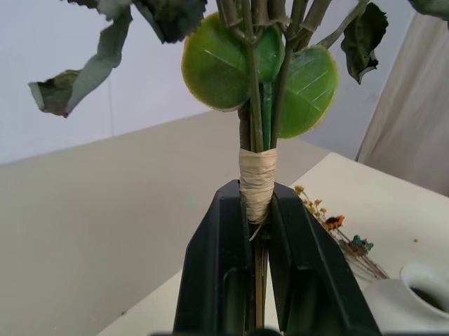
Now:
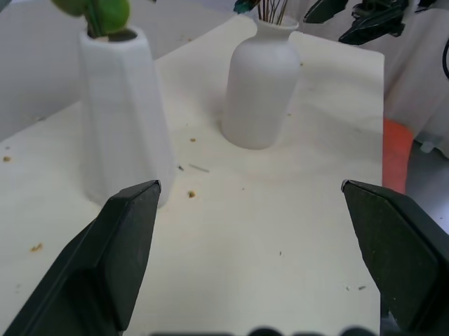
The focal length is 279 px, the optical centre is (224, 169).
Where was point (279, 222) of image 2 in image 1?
out of view
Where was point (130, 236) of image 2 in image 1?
on the gripper
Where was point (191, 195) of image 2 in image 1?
out of view
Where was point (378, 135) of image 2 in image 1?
out of view
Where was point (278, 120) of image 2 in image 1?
out of view
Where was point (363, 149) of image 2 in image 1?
out of view
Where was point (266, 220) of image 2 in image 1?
out of view
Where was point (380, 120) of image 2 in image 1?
out of view
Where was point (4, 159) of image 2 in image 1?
out of view
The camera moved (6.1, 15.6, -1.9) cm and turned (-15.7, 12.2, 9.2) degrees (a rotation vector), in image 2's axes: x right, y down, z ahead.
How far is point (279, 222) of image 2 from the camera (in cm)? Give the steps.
In image 1: out of view, so can't triangulate
Depth by eye ≈ 25.8 cm
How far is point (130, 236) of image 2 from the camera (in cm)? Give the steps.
In image 1: it moves with the camera, so can't triangulate
Depth by eye ≈ 7.3 cm
